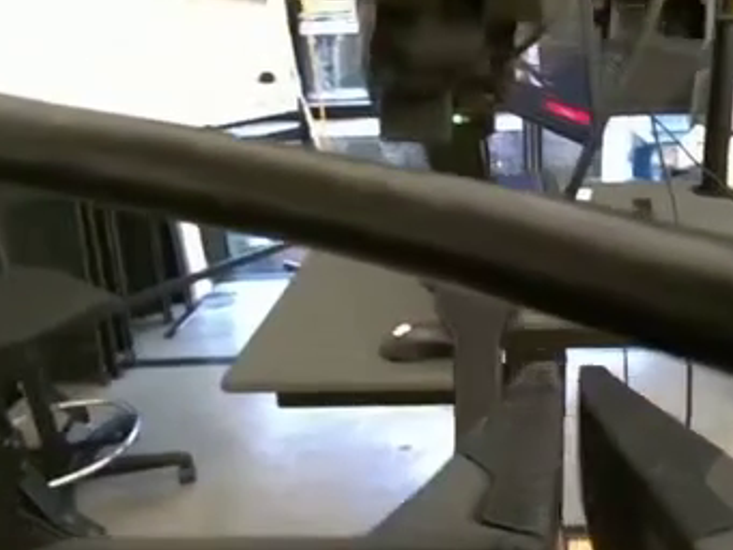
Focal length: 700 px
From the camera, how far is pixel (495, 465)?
2.7in
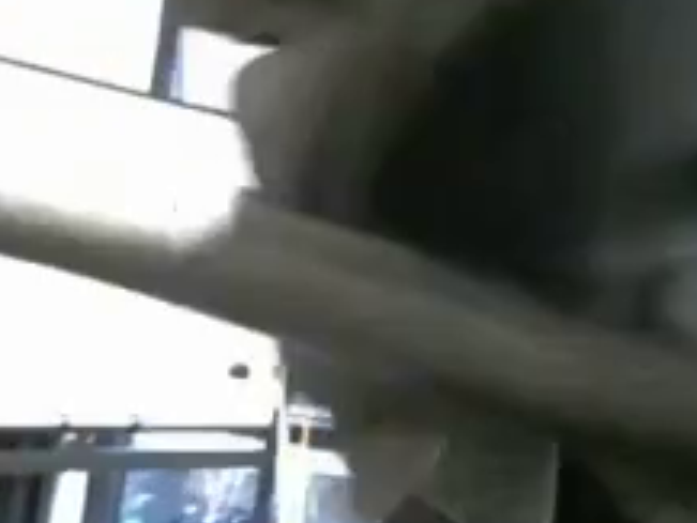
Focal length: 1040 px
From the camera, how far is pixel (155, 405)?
115.4in
